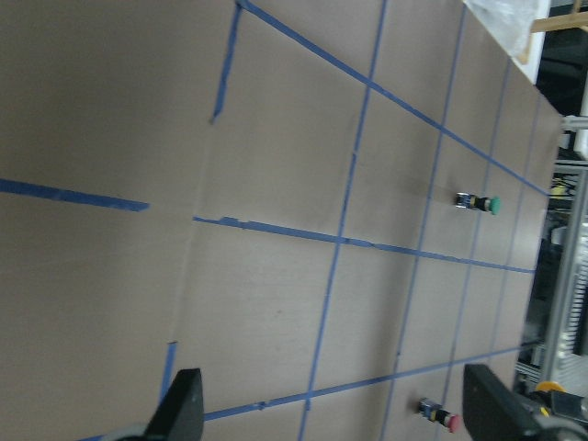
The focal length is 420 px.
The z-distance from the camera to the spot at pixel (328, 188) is 55.8cm.
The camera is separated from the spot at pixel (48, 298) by 38.2cm.
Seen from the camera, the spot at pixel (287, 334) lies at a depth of 54.9cm.
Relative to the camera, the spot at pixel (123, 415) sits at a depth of 43.7cm.
